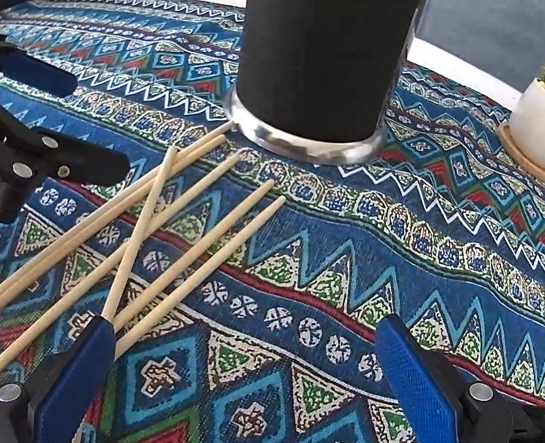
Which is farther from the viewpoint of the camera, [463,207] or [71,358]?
[463,207]

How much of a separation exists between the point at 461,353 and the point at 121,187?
18.7 cm

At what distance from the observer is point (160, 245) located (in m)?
0.150

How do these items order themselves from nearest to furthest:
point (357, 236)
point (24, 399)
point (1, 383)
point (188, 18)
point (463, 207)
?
point (24, 399) < point (1, 383) < point (357, 236) < point (463, 207) < point (188, 18)

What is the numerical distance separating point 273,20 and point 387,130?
4.99 inches

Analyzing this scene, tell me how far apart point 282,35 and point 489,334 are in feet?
0.612

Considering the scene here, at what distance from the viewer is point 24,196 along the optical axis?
8.8 centimetres

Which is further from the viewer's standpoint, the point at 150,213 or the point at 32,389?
the point at 150,213

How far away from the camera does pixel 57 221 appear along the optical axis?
5.85 inches

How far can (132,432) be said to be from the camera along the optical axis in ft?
0.322

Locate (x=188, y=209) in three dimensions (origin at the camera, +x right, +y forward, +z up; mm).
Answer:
(-41, 167, 6)

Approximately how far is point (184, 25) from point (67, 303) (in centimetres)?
33.2

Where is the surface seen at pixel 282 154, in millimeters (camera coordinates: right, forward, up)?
(6, 206, 40)

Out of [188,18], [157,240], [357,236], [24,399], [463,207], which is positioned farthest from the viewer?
[188,18]

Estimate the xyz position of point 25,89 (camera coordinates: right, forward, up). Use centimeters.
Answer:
(-20.0, 22.2, 11.0)

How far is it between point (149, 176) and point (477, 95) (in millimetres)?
378

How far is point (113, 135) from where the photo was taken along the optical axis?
19.7 centimetres

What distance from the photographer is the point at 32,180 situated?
8.8cm

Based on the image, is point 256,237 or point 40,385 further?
point 256,237

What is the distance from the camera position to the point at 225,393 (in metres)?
0.114

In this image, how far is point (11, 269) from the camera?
0.127 metres

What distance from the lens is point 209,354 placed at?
0.405ft

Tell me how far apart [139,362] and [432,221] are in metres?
0.170
